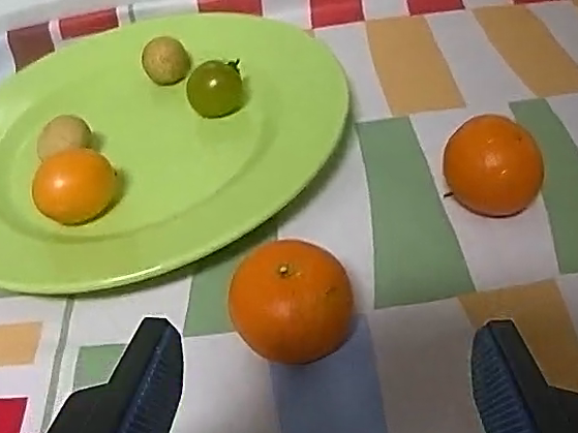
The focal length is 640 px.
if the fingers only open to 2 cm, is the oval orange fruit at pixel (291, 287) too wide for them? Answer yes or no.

Yes

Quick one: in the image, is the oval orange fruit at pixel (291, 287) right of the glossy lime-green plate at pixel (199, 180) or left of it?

Right

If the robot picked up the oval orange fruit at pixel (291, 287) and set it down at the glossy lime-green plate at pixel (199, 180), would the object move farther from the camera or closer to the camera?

Farther

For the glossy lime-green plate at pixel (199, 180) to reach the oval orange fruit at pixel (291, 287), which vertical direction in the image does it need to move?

Down

